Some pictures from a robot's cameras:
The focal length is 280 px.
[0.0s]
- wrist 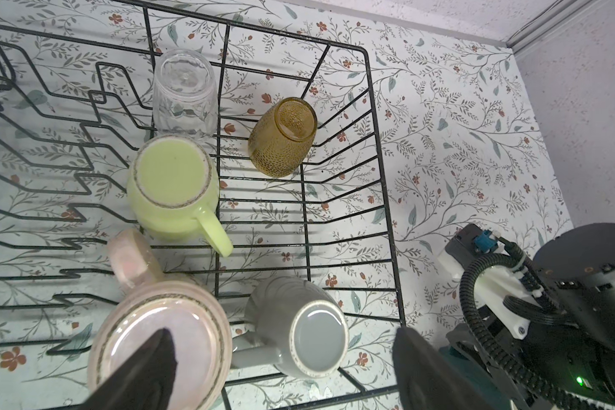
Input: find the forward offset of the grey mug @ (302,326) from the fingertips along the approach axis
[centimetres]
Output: 9.0 centimetres along the approach axis.
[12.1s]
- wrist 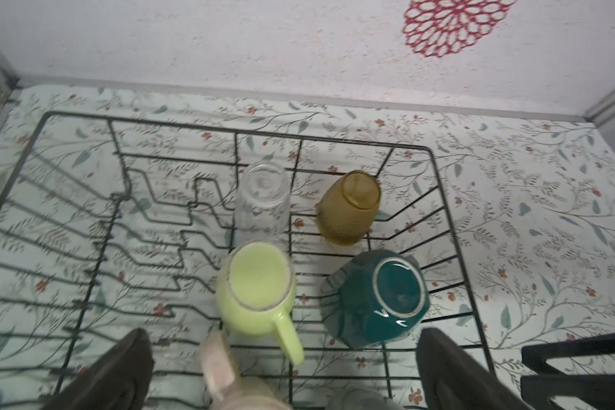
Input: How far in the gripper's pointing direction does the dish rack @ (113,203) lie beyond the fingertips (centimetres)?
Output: 27.6 centimetres more.
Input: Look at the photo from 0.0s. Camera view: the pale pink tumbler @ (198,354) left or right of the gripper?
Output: For the pale pink tumbler @ (198,354), it's left.
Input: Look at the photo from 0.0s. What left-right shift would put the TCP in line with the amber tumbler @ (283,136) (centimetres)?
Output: 0.1 centimetres left.
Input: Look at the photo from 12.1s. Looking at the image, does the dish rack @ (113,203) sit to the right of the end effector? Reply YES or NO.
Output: NO
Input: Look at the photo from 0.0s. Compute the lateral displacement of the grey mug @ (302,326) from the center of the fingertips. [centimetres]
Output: Should be 1.3 centimetres right.
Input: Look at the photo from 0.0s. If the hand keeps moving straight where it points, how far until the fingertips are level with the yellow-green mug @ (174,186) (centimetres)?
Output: 13.2 centimetres or so.
